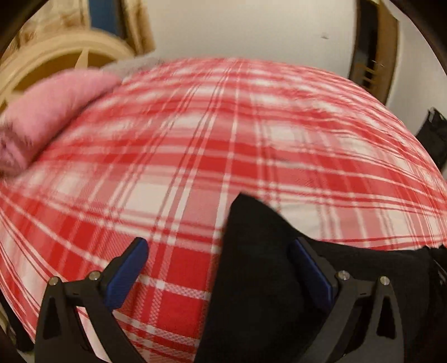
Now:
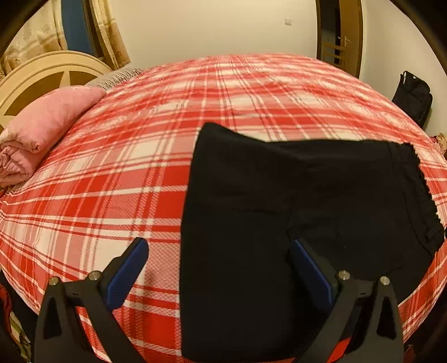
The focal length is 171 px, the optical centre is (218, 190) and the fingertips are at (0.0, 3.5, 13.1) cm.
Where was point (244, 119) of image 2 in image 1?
[286, 168]
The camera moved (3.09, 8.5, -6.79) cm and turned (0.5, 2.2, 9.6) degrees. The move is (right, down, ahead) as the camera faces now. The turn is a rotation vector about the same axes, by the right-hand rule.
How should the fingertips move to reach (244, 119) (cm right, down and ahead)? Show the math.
In image 1: (286, 168)
Lens distortion: too large to triangulate
Depth by eye ≈ 27.7 cm
Right of the camera ≈ 4.5 cm
Down from the camera ≈ -12.4 cm
From the fingertips = (right, down, depth) - fingertips = (4.5, -12.4, 27.7) - (0.0, 3.5, 13.1) = (4.5, -15.9, 14.6) cm
Would closing now pinch that exact spot? no
